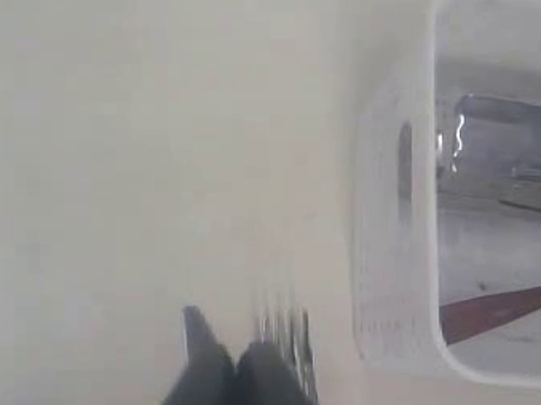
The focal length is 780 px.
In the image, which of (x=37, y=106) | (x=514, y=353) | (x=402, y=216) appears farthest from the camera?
(x=514, y=353)

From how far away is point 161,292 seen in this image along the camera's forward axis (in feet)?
1.09

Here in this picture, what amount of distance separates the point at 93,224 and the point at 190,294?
51 millimetres

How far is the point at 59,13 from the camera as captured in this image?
35.3 centimetres

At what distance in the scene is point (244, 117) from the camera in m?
0.36

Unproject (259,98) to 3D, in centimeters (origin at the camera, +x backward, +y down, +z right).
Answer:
(-37.0, -4.9, -0.5)

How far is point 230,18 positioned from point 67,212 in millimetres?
124

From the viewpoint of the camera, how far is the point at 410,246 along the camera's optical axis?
281mm

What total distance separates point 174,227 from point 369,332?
97mm

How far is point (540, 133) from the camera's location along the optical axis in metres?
0.34

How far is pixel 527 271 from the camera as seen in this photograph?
38.6cm

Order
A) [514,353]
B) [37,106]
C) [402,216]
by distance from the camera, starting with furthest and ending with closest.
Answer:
[514,353], [37,106], [402,216]

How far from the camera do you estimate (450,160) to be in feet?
1.09

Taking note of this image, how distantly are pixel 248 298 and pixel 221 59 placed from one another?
11.4 centimetres

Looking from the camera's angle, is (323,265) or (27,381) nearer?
(27,381)

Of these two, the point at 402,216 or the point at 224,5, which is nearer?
the point at 402,216

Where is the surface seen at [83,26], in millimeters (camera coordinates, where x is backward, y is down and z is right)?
(-355, -80, -85)

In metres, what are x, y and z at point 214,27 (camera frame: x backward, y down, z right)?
(-0.373, -0.083, -0.027)

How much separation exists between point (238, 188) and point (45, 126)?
0.291 ft

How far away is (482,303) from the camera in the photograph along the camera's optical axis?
365mm

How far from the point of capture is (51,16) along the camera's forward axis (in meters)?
0.35

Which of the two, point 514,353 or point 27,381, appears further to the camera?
point 514,353
